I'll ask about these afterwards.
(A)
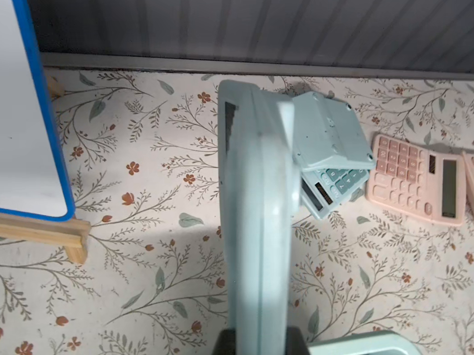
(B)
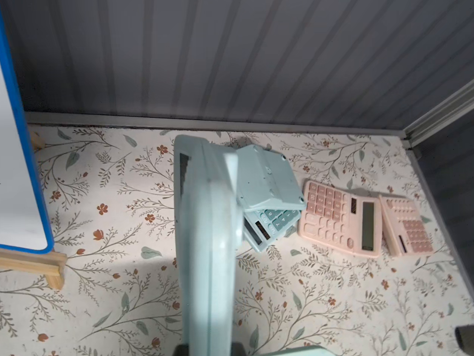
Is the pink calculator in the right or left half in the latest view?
right
